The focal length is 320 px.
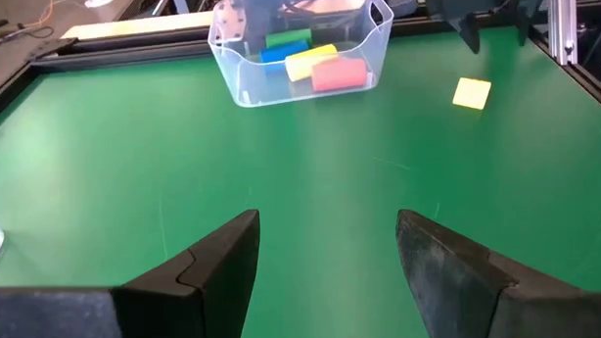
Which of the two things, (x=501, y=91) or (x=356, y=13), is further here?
(x=356, y=13)

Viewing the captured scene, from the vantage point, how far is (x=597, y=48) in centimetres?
45.5

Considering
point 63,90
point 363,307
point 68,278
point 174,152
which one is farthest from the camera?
point 63,90

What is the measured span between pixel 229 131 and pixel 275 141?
5.7cm

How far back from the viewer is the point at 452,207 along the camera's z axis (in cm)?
25.5

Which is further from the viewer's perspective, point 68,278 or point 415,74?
point 415,74

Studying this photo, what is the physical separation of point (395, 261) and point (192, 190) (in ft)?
0.622

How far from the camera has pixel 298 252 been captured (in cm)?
24.3

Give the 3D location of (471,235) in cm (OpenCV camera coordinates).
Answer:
(12.9, 5.0, 23.7)

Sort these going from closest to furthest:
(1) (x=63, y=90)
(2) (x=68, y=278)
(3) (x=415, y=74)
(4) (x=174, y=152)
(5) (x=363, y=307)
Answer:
(5) (x=363, y=307) → (2) (x=68, y=278) → (4) (x=174, y=152) → (3) (x=415, y=74) → (1) (x=63, y=90)

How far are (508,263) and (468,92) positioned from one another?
316 mm

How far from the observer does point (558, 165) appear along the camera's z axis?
272 millimetres

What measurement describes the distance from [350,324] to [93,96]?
1.429 ft

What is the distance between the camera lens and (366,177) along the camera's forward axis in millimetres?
286

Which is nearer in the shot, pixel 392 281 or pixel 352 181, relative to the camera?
pixel 392 281

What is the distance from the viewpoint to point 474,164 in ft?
0.929

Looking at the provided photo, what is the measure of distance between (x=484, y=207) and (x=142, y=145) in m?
0.342

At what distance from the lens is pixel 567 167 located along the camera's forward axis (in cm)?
27.1

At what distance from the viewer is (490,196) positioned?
0.849 ft

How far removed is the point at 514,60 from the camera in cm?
38.6

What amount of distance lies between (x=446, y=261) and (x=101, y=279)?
0.262 metres

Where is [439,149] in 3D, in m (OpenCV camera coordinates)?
(0.132, -0.019, 0.300)

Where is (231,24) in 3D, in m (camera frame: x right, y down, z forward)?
(-0.093, -0.195, 0.429)
